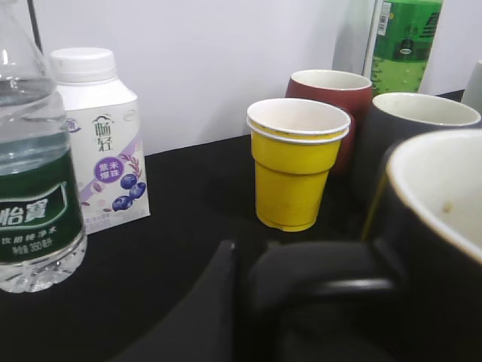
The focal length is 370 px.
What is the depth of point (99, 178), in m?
0.253
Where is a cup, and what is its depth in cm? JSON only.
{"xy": [297, 133], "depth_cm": 23.9}
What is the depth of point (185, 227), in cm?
27.8
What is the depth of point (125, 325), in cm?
19.7
